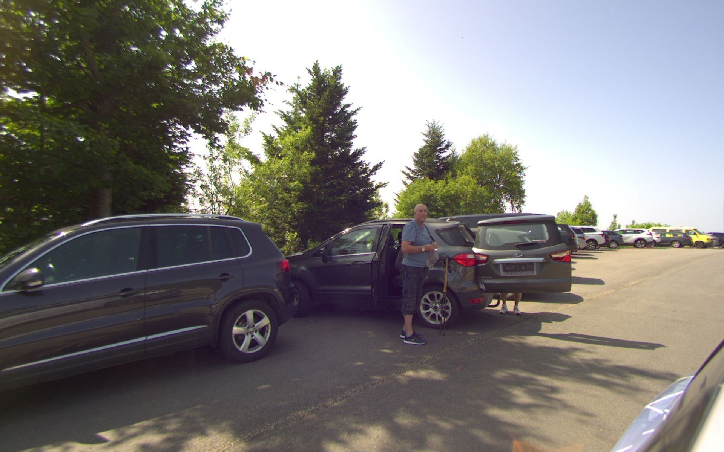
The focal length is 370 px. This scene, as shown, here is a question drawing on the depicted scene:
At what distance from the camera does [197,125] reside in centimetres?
728

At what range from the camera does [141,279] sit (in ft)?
11.8

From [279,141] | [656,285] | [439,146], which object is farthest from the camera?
[439,146]

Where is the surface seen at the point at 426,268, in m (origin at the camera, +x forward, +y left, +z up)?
(4.96, -0.92, -0.60)

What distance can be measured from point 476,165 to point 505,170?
10.3 feet

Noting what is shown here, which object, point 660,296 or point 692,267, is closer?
point 660,296

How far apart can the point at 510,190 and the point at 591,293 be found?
23924 millimetres

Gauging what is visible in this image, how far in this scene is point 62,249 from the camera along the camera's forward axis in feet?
10.8

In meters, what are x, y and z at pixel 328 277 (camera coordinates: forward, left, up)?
(6.32, 0.49, -0.90)

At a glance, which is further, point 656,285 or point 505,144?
point 505,144

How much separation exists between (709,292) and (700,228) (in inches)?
1427

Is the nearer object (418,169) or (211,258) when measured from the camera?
(211,258)

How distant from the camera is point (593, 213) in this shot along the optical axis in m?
39.3

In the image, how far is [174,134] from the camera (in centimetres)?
855

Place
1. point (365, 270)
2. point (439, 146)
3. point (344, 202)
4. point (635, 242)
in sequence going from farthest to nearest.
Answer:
1. point (635, 242)
2. point (439, 146)
3. point (344, 202)
4. point (365, 270)

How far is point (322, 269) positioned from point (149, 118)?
401cm

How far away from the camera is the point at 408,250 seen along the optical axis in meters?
4.78

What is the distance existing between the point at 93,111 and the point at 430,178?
80.4 feet

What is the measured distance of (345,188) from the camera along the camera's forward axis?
14.7m

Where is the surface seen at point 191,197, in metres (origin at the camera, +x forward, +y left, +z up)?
(11.18, 4.95, 0.68)

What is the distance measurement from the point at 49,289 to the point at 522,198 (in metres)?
32.0

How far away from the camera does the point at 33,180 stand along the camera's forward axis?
223 inches

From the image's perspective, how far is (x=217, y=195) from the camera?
33.5ft
